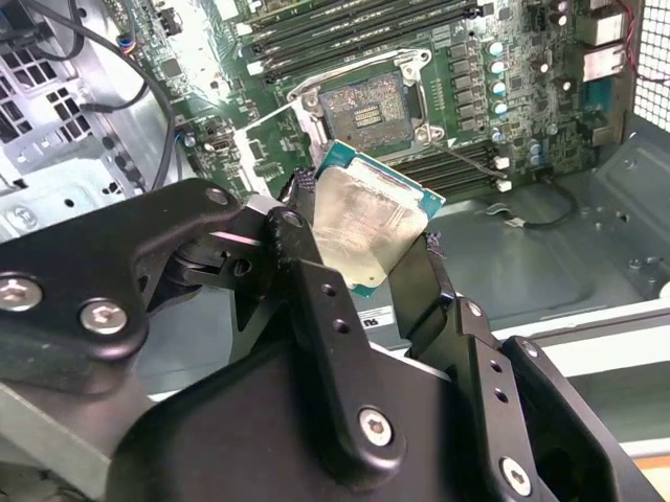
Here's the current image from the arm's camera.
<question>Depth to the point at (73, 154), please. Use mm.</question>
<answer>About 248 mm.</answer>
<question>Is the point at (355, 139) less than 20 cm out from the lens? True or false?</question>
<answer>false</answer>
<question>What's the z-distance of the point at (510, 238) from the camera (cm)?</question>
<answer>Maybe 30 cm.</answer>
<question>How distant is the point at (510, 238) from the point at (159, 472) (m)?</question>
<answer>The distance is about 0.29 m.</answer>
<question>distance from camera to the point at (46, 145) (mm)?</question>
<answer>The point at (46, 145) sits about 270 mm away.</answer>
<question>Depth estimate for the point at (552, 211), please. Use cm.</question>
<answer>30 cm from the camera.</answer>
